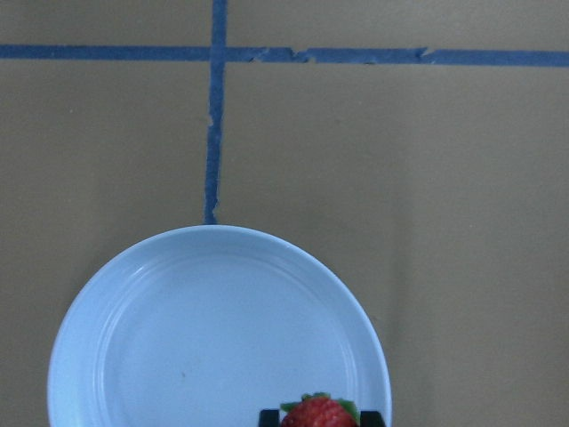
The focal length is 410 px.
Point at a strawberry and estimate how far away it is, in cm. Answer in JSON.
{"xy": [318, 414], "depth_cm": 14.7}
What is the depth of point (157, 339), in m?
0.265
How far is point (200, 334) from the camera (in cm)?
26.3
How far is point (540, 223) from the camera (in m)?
0.253
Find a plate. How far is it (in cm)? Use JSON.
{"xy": [178, 339], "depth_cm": 26.4}
